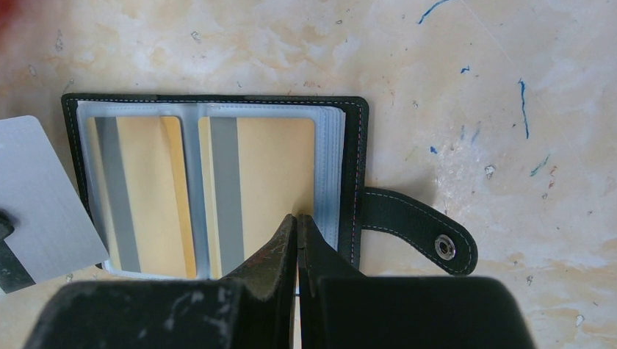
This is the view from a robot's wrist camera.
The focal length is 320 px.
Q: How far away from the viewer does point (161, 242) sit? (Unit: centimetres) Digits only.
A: 16.8
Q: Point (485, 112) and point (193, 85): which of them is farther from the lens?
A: point (193, 85)
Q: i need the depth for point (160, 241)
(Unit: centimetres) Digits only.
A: 16.8
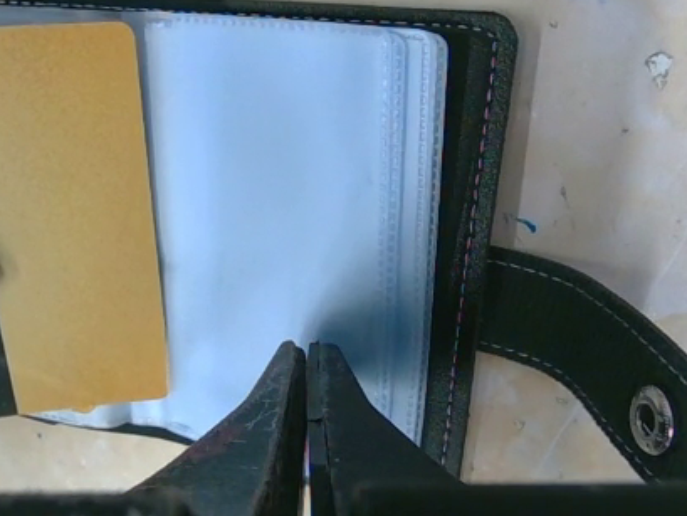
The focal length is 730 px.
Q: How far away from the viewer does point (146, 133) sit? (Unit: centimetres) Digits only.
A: 15.3
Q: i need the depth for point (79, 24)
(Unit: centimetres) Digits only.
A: 14.3
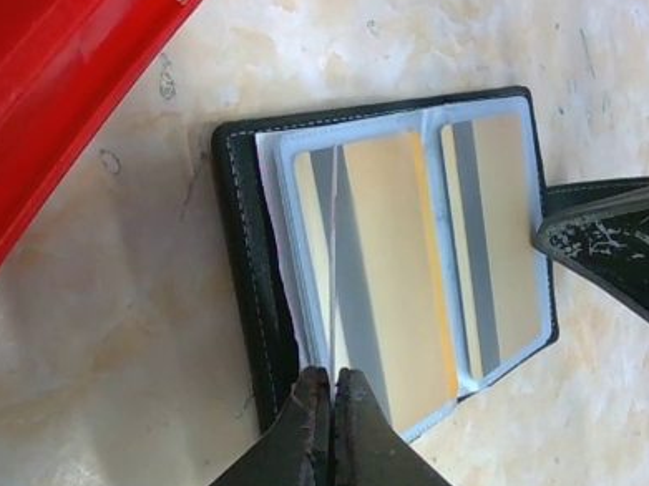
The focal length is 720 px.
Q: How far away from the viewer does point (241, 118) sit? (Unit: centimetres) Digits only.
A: 18.7
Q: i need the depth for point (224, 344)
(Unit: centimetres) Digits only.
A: 18.1
